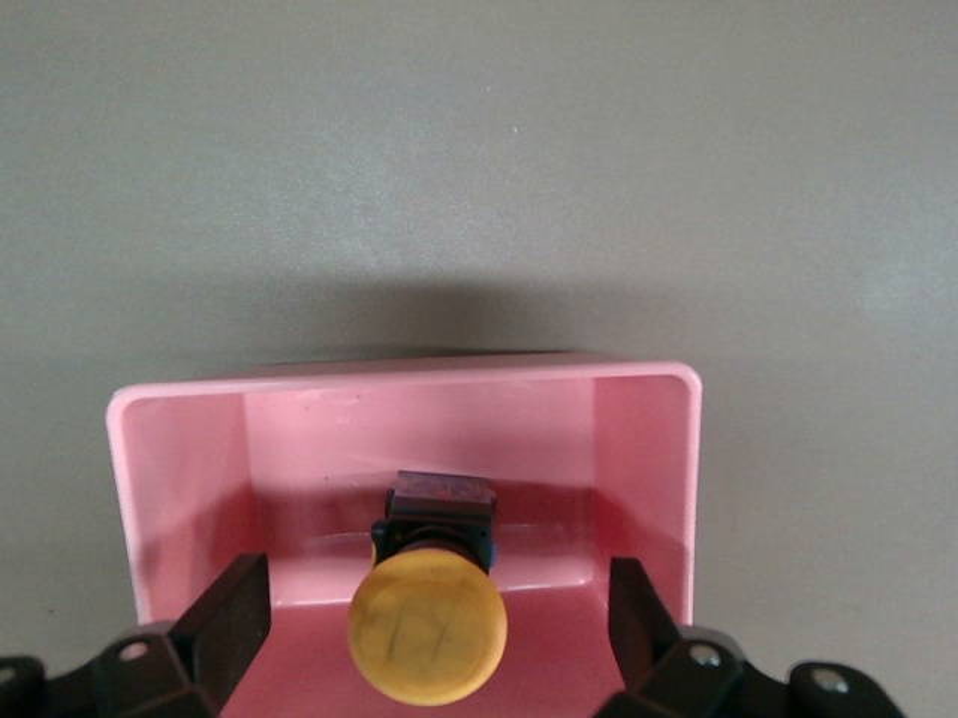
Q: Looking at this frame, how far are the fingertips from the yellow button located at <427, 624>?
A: 2.7 centimeters
